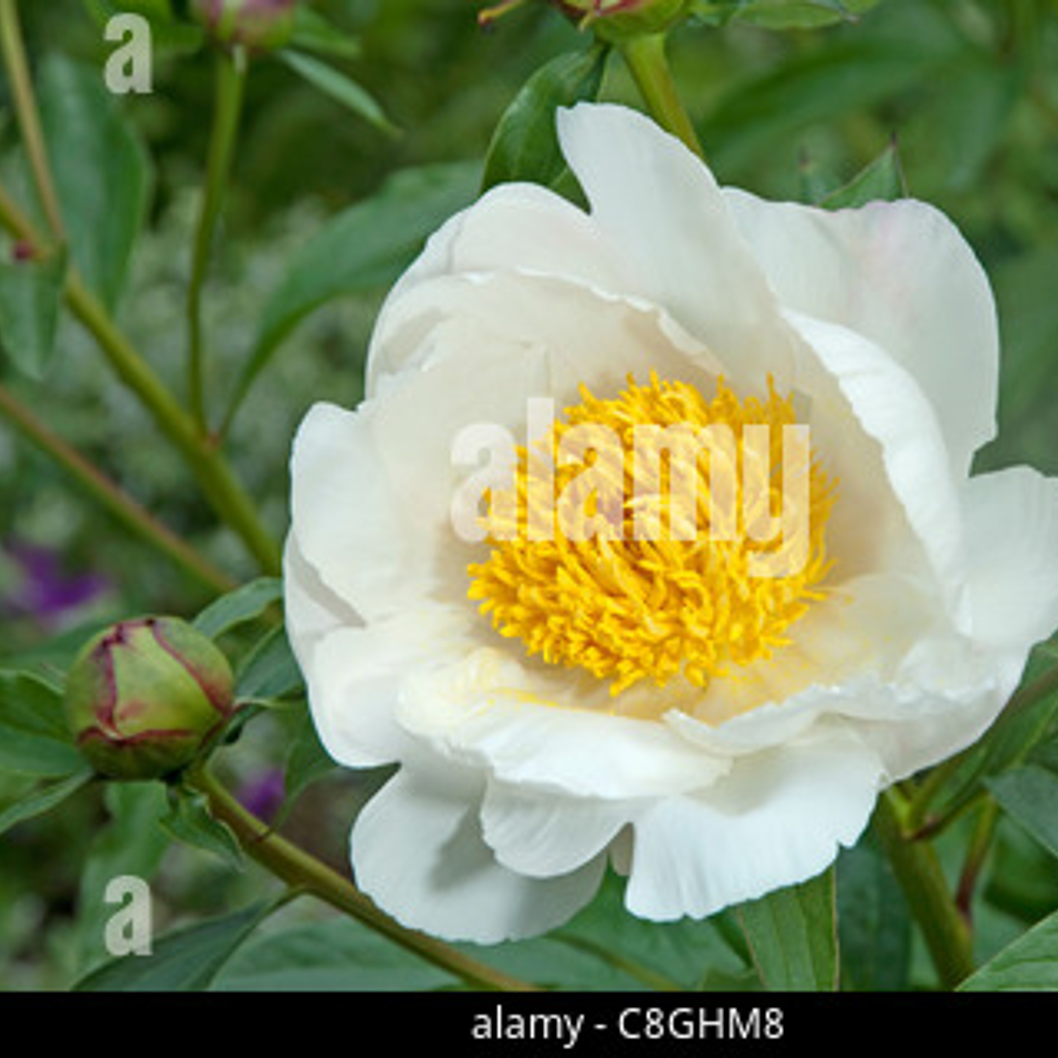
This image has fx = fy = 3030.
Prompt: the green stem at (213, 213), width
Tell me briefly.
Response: 0.003 meters, roughly.

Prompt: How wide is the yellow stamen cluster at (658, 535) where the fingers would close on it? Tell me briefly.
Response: 0.049 meters or so.

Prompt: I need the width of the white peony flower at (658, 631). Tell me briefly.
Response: About 0.117 meters across.

